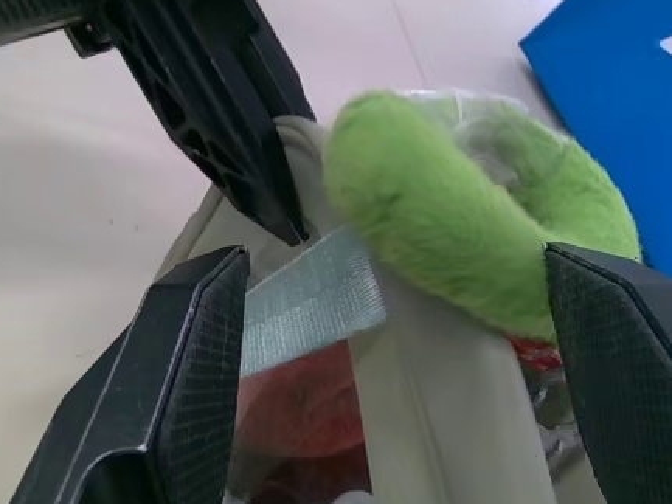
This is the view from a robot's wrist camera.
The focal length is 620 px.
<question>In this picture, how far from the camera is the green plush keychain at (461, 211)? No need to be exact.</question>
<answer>~0.10 m</answer>
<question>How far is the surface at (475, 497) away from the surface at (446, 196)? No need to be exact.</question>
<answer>~0.05 m</answer>
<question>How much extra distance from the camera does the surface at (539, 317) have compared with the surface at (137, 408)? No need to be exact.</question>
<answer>~0.04 m</answer>
